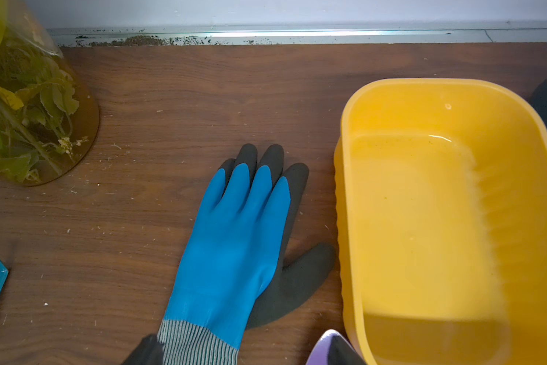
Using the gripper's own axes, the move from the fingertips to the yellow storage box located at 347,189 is 0.09 m to the right, 0.00 m up and 0.12 m forward.
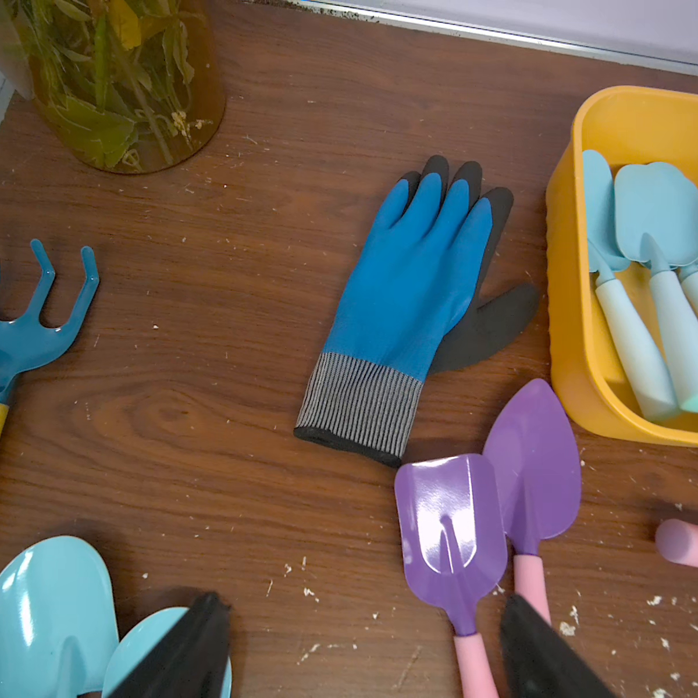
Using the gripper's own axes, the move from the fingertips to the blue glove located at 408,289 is 0.04 m to the right, 0.01 m up and 0.23 m forward.
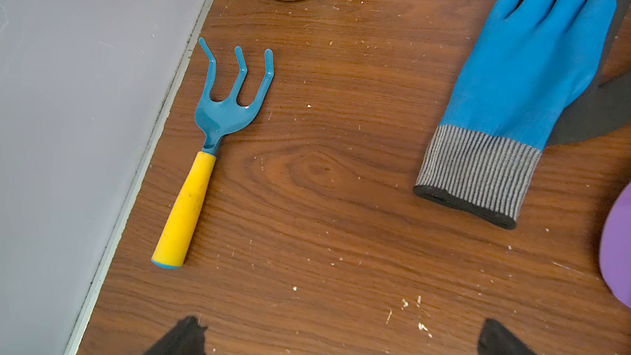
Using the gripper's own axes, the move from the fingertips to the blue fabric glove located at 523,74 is 0.16 m to the right, 0.04 m up and 0.18 m forward.
